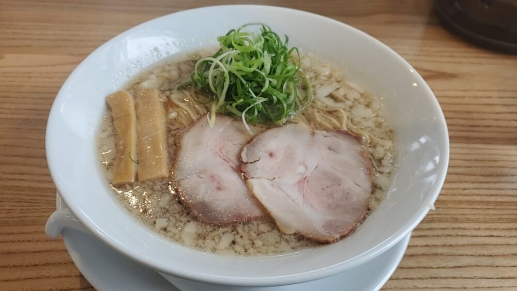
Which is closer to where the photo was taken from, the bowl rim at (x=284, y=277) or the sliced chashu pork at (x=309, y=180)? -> the bowl rim
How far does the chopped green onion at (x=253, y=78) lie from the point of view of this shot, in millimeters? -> approximately 349 mm
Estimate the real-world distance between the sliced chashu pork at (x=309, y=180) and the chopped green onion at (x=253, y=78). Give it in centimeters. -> approximately 7.7 cm
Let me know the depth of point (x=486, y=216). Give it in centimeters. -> approximately 36.1 cm
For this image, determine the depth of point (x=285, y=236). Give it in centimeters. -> approximately 29.8 cm
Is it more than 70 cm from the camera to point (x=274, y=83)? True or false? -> false
